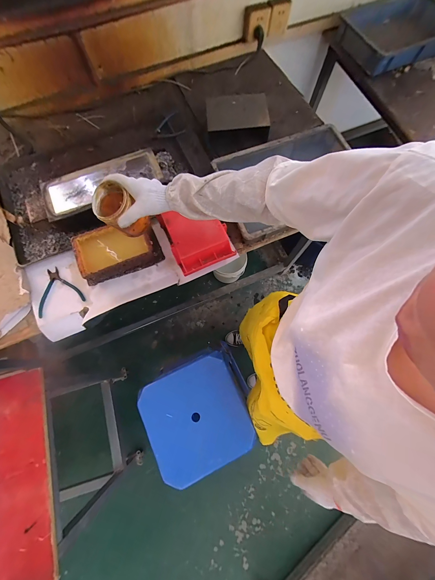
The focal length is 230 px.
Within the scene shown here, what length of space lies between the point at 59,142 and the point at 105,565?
194.3 centimetres

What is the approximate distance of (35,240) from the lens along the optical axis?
719 mm

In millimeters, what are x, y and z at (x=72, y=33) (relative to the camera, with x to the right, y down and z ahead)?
(-492, -868, 773)

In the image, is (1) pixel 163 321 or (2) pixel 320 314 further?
(1) pixel 163 321

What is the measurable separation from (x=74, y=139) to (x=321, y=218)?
0.97 metres

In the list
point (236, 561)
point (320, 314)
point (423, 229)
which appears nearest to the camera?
point (423, 229)

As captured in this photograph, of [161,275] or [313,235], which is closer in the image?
[313,235]

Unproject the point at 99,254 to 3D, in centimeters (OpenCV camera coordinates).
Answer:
(-35.9, -10.7, 69.3)

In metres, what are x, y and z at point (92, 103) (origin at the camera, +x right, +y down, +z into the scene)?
(-0.514, -0.767, 0.936)

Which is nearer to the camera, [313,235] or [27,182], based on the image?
[313,235]

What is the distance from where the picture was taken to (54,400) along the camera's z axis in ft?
4.05

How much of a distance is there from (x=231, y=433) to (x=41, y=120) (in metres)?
1.32

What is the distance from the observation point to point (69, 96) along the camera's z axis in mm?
900

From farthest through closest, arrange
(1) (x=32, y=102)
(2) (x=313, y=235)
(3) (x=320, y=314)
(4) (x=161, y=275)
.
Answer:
1. (1) (x=32, y=102)
2. (4) (x=161, y=275)
3. (2) (x=313, y=235)
4. (3) (x=320, y=314)

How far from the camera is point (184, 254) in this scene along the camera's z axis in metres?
0.57

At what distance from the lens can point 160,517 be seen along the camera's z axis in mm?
1175

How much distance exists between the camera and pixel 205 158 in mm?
878

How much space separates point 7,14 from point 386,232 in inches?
47.01

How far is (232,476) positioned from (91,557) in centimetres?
79.3

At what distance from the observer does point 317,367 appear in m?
0.28

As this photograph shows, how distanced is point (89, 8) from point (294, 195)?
3.397 ft

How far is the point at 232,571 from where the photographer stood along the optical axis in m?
1.11

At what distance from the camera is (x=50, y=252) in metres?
0.70
